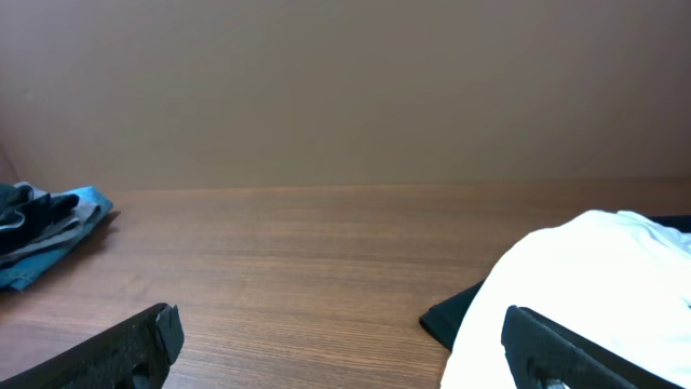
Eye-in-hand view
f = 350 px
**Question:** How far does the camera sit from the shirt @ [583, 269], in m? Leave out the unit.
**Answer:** 0.346

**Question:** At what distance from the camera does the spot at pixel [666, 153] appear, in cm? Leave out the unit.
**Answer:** 50.3

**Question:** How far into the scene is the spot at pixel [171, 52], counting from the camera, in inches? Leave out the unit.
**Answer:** 24.0

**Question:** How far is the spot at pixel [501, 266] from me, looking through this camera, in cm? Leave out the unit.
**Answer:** 36.8

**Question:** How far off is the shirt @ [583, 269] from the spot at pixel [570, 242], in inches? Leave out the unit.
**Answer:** 1.4

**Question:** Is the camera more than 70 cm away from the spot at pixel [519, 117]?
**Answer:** No

